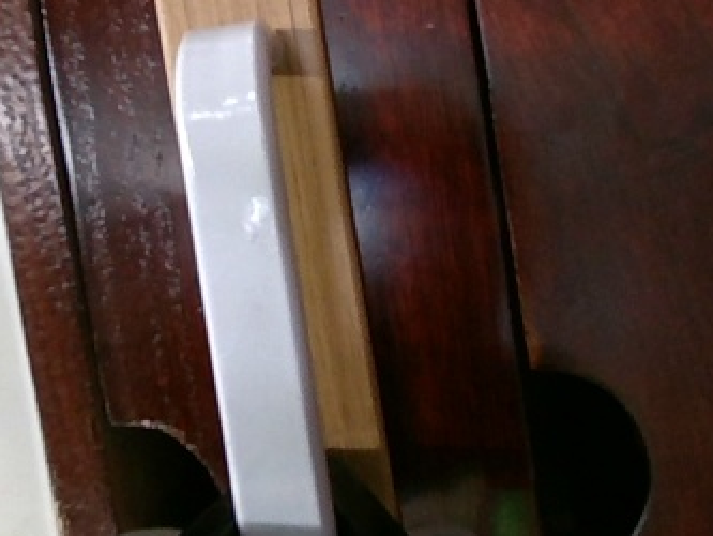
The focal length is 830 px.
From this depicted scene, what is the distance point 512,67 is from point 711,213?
4.5 centimetres

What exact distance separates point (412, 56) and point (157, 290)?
65 mm

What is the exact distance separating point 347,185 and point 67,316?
6.1 cm

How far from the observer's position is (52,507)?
171 millimetres

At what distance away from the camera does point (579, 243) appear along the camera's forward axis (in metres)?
0.15

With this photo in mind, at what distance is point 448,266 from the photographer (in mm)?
154

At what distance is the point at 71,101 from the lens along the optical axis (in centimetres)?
15.5

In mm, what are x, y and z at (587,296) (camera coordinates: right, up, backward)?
(42, -5, -154)

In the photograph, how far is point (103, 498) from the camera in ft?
0.56

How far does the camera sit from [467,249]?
154mm

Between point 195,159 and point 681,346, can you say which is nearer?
point 195,159

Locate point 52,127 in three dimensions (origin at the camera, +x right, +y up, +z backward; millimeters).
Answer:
(-58, 27, -157)

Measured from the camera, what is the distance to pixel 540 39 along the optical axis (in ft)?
0.48

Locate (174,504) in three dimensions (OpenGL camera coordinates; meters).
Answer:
(-0.036, -0.046, -0.170)

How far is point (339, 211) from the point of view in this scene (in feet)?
0.48

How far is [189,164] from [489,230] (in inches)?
2.30

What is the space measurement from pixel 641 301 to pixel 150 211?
0.09 m

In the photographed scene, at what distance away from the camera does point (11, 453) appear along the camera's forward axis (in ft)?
0.56

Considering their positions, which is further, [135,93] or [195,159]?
[135,93]

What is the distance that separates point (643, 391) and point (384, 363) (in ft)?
0.16

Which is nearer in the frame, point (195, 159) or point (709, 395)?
point (195, 159)
